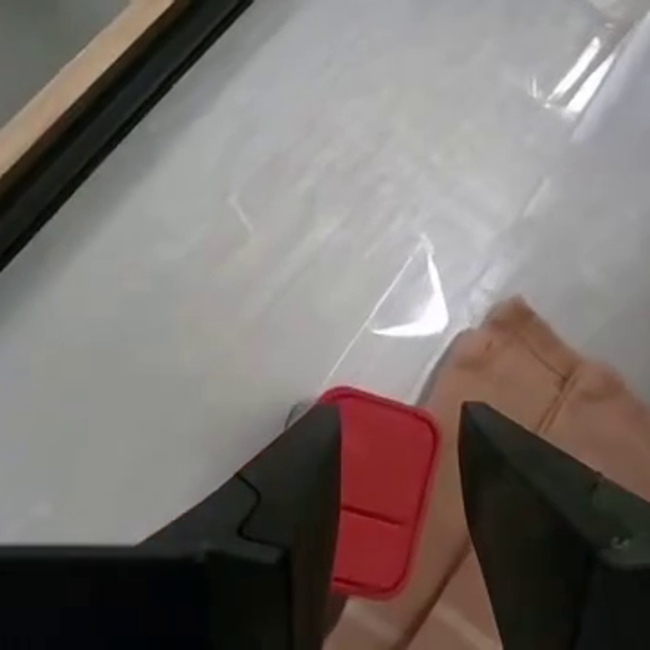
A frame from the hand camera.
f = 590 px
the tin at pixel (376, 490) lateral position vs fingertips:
0.2 centimetres left.
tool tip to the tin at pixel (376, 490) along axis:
7.5 centimetres.
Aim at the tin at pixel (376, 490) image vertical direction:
Down.
